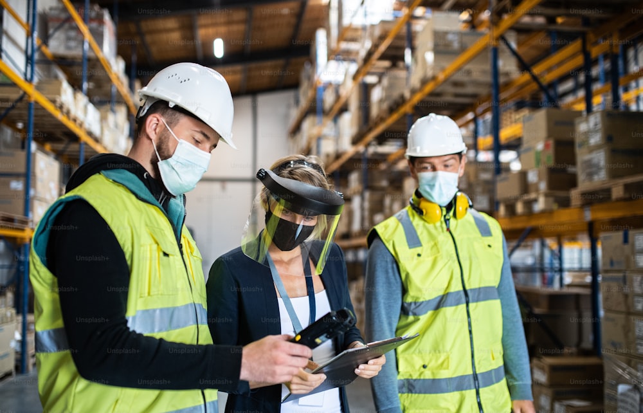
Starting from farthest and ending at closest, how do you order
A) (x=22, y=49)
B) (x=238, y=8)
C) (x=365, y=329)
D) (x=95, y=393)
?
(x=238, y=8)
(x=22, y=49)
(x=365, y=329)
(x=95, y=393)

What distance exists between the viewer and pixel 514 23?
215 inches

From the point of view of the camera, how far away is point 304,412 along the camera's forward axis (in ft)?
6.73

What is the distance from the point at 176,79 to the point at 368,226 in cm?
829

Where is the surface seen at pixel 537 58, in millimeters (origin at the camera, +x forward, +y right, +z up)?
(12797, 5124, 3520)

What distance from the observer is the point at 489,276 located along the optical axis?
8.22 feet

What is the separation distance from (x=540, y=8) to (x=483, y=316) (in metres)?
3.78

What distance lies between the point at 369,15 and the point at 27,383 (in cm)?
848

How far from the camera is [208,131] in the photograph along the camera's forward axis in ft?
5.64

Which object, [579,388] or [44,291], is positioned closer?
[44,291]

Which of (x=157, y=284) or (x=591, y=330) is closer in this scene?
(x=157, y=284)

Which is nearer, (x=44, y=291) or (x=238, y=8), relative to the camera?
(x=44, y=291)

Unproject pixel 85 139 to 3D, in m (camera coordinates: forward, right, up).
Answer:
(9.40, -4.12, 1.17)

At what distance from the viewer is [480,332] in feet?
7.87

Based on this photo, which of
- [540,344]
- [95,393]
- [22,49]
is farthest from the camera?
[22,49]

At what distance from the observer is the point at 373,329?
2.37 meters

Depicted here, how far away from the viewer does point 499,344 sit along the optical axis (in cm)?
249

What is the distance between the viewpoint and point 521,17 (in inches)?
211

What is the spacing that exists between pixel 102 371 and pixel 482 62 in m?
6.28

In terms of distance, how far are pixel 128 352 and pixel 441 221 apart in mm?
1718

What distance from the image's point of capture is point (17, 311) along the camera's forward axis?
9.52 m

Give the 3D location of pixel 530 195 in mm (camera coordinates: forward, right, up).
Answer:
(5090, 1977, 100)

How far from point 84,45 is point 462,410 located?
31.9 ft
